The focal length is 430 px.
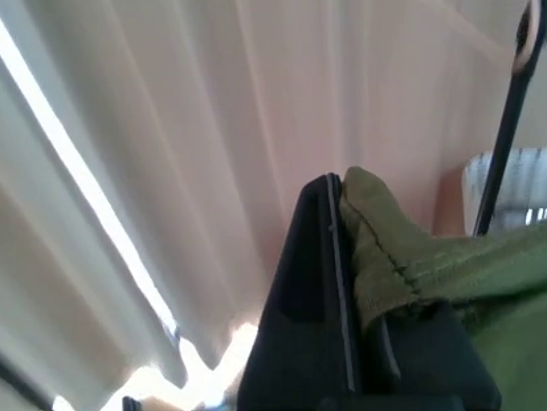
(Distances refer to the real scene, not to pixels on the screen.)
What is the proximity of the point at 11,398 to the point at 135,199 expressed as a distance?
591mm

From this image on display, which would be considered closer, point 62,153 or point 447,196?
point 62,153

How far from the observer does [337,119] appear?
69.4 centimetres

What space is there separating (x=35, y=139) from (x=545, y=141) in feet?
3.294

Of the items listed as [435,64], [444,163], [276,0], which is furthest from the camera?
[444,163]

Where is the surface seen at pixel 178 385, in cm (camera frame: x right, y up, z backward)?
(-22.3, -42.3, -104.5)

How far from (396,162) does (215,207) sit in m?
0.362

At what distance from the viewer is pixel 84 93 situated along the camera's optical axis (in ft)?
1.837

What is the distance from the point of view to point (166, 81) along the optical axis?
598 millimetres

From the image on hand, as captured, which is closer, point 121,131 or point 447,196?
point 121,131

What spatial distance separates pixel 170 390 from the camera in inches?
41.28

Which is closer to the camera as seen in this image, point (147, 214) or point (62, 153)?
point (62, 153)

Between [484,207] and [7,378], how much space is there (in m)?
0.709

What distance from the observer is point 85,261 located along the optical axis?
0.767m

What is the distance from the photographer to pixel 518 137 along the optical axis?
2.999 feet

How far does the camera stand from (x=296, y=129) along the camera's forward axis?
712 mm

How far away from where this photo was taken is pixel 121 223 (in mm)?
707

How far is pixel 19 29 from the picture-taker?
1.591 feet

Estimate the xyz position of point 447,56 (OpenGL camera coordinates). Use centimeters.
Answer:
(29.2, 25.2, -71.4)

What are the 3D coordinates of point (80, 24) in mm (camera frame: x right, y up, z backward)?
(-225, 212, -527)

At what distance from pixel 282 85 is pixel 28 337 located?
0.638 metres

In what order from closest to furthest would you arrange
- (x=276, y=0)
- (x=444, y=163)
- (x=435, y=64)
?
(x=276, y=0) → (x=435, y=64) → (x=444, y=163)

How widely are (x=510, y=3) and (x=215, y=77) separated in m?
0.501
